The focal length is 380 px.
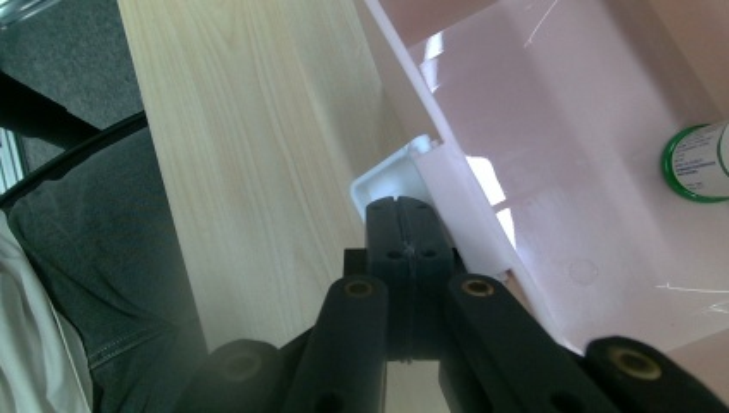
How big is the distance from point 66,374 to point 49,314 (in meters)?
0.050

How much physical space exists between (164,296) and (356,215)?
22.3 cm

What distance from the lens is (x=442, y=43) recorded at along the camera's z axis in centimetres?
21.5

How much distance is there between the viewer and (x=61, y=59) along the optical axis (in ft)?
3.496

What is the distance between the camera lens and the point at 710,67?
19.1 centimetres

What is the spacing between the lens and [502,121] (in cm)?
20.7

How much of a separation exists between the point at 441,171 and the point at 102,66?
1.269 m

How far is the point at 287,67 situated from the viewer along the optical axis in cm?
23.5

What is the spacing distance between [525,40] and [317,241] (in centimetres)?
16.5

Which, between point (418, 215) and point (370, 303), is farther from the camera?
point (418, 215)

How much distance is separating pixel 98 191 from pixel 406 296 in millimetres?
346

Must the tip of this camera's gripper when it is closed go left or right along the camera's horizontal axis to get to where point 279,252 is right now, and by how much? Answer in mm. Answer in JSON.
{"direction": "left", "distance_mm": 60}

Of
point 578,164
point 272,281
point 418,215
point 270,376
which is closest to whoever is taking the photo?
point 270,376

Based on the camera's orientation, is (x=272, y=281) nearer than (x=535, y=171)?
No

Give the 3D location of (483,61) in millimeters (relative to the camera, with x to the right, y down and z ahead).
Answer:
(68, -82, 211)

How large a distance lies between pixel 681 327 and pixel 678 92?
0.397ft

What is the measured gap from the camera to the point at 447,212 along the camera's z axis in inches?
3.63

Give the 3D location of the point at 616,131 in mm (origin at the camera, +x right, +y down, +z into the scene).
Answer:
(134, -39, 197)

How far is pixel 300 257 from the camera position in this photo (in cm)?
22.3

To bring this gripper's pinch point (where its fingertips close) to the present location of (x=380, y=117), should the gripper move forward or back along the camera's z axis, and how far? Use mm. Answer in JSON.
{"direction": "forward", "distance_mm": 110}

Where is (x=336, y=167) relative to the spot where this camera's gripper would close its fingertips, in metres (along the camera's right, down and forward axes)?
(-0.025, -0.029, 0.112)

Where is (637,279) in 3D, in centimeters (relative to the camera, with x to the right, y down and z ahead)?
(14.1, 3.8, 19.2)

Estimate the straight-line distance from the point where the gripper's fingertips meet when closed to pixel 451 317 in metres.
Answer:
0.045

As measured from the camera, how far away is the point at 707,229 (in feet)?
0.616

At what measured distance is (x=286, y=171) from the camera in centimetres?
22.9

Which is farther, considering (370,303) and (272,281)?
(272,281)

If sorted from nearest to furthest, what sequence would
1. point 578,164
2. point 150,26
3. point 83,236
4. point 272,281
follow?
1. point 578,164
2. point 272,281
3. point 150,26
4. point 83,236
